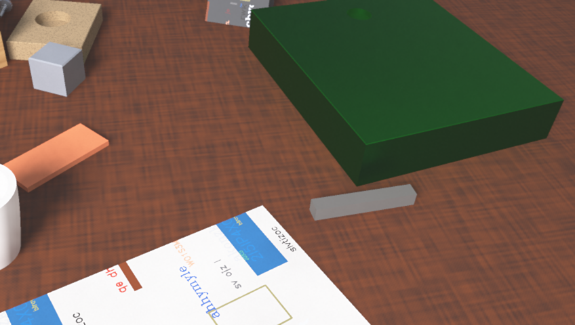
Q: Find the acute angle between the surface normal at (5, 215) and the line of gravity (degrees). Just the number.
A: 86
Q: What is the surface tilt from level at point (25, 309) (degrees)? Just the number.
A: 0
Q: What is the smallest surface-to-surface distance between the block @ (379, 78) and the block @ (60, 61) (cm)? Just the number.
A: 15
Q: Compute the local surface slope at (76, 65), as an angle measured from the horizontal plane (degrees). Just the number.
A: 90
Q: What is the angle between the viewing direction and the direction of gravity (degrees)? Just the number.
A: 50
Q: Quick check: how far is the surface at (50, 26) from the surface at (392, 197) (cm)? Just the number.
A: 34
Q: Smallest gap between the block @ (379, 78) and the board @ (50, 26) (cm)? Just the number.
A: 13
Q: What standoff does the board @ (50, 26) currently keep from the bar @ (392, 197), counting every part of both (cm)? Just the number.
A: 24
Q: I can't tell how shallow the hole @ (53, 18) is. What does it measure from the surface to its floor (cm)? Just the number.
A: 1
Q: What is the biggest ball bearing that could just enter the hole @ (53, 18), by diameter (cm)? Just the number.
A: 3
